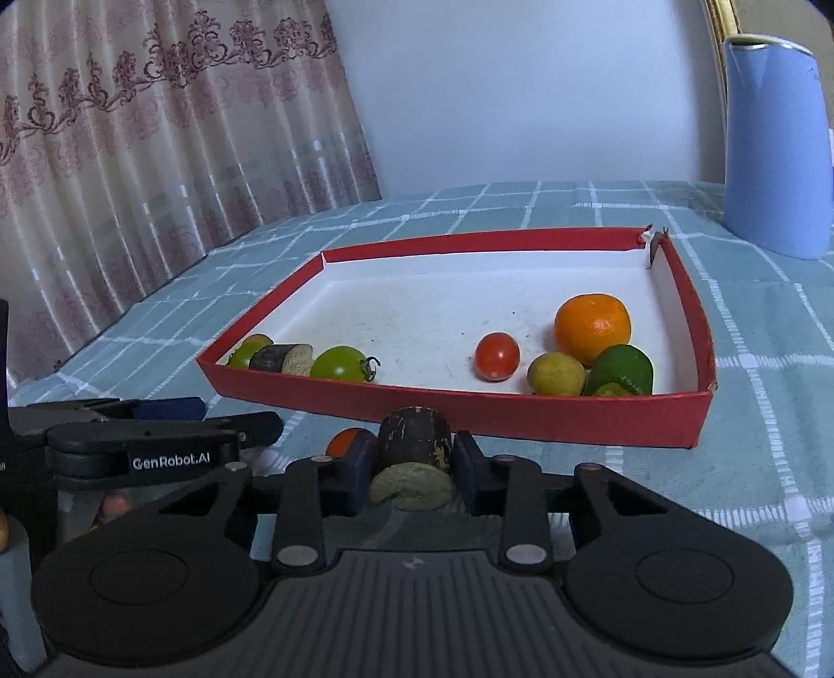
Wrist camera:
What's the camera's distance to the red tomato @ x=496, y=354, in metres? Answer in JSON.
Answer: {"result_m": 0.196}
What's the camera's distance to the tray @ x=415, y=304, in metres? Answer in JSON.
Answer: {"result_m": 0.298}
